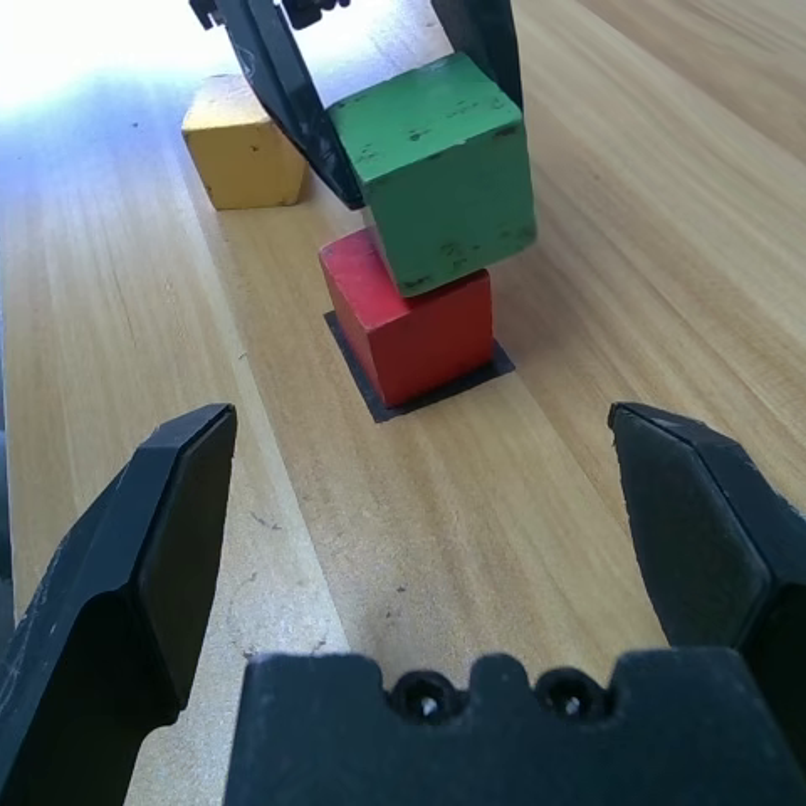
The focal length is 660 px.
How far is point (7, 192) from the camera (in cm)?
32.0
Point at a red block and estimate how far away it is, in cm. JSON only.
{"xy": [413, 345], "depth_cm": 19.5}
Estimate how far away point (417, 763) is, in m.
0.054
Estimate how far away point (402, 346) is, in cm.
19.3
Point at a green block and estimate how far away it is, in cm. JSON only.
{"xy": [435, 138], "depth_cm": 15.5}
